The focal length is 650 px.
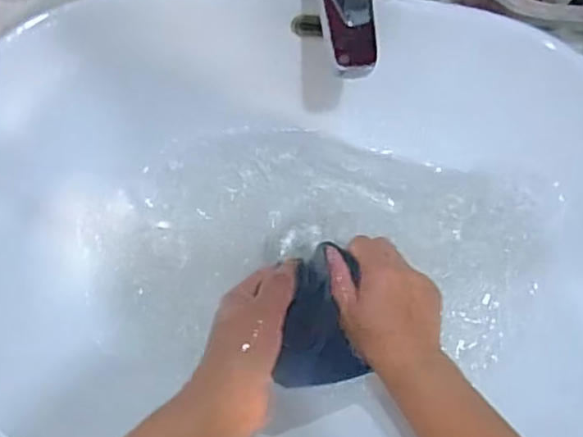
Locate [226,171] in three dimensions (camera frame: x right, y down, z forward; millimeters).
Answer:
(-58, -41, 598)

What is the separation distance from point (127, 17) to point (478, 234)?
1.163ft

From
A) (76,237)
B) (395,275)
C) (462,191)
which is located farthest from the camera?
(462,191)

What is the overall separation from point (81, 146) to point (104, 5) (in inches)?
4.37

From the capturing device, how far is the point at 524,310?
573 millimetres

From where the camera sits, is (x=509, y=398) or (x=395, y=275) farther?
(x=509, y=398)

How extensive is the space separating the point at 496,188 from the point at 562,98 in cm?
9.3

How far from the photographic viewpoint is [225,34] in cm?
56.8

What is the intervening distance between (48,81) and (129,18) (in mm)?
81

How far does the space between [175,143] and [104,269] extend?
0.416 ft

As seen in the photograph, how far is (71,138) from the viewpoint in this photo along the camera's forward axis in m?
0.538

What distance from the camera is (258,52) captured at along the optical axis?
0.579m

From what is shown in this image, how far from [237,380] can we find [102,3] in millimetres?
313

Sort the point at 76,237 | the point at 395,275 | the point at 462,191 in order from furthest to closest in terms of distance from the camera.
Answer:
the point at 462,191
the point at 76,237
the point at 395,275

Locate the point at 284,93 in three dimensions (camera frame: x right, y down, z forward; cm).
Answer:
(-0.6, -10.9, 59.3)

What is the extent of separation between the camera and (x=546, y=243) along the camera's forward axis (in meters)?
0.573

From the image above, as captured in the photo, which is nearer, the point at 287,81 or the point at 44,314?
the point at 44,314

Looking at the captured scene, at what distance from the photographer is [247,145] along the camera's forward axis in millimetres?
598

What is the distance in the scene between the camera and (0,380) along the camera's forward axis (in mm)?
478

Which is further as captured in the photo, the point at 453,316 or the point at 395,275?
the point at 453,316

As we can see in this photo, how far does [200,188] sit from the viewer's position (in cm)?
59.6

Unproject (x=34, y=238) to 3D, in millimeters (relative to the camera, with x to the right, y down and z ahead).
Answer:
(-204, 18, 523)

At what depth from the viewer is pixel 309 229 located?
598 mm
